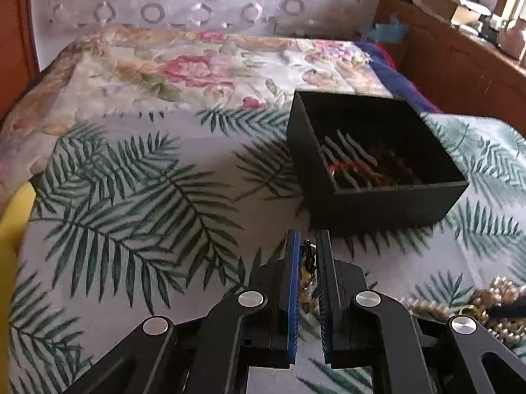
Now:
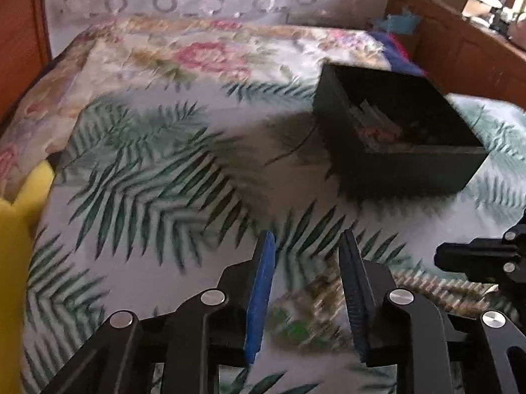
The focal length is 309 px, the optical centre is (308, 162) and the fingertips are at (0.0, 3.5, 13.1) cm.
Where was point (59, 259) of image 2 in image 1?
[38, 296]
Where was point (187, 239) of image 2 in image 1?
[156, 280]
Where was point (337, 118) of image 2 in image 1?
[309, 153]
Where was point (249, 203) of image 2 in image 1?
[218, 243]
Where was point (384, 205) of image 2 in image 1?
[356, 242]
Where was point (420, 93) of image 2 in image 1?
[399, 119]
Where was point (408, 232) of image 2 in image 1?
[382, 270]
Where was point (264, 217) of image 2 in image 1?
[233, 258]
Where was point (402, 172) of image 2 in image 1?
[375, 209]
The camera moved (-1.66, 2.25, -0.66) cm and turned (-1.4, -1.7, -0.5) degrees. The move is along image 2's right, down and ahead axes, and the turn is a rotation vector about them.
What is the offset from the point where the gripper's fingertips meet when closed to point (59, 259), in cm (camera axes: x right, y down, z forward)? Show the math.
Same point in image 1: (38, 296)
Lens distortion: too large to triangulate
Depth by eye ≈ 14.8 cm
Right of the camera ≈ -16.7 cm
Down from the camera ≈ 6.5 cm
Offset = (right, down, depth) − fingertips = (-16.7, 6.5, 14.8) − (0.0, 3.5, 13.1) = (-16.7, 3.0, 1.7) cm
Between the fingers? no
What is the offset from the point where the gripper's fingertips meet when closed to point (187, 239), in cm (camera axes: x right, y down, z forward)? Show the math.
Same point in image 1: (156, 280)
Lens distortion: too large to triangulate
Depth by eye ≈ 18.8 cm
Right of the camera ≈ -8.0 cm
Down from the camera ≈ 5.1 cm
Offset = (right, down, depth) − fingertips = (-8.0, 5.1, 18.8) − (0.0, 3.5, 13.1) = (-8.0, 1.6, 5.7) cm
Between the fingers? no
